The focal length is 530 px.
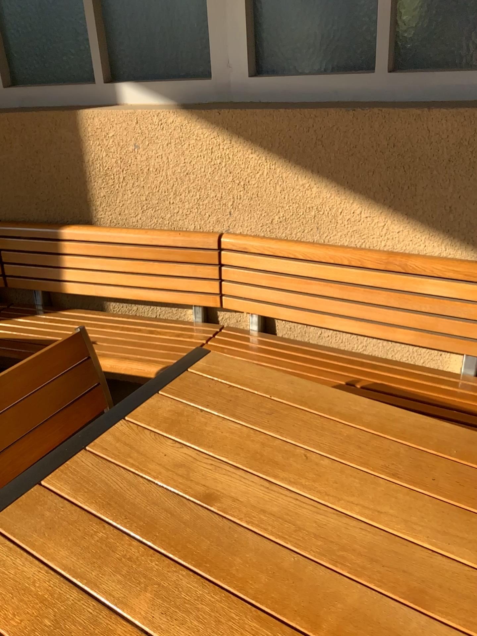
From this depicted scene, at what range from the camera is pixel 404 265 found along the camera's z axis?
5.78ft

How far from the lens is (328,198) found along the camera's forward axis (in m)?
1.88

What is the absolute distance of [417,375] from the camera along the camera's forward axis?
1.80 metres

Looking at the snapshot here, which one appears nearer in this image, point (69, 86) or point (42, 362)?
point (42, 362)

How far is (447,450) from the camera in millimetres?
1042

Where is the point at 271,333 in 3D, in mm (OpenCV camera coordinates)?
(131, 70, 2219)

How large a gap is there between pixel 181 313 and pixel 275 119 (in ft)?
3.02

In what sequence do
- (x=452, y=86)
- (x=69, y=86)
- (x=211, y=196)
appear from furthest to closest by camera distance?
(x=69, y=86) → (x=211, y=196) → (x=452, y=86)

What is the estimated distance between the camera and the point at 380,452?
1044 mm

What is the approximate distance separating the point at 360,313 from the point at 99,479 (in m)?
1.17

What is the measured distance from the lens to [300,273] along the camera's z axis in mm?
1956

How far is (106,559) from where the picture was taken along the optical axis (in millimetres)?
845

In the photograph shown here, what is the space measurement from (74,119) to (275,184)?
88 cm

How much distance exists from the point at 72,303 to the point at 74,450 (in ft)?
4.67

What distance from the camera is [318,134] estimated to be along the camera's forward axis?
1.80m

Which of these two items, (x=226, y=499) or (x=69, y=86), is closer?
(x=226, y=499)

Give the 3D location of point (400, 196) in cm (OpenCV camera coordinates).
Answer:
(53, -40, 176)

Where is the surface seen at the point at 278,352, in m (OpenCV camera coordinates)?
(0.15, 0.14, 2.00)

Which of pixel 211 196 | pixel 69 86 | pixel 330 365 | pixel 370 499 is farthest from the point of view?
pixel 69 86

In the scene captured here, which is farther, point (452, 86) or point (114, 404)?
point (452, 86)

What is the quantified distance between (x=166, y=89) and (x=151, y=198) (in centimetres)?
43

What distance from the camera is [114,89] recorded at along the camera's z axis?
2.19m

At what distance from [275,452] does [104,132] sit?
1601mm
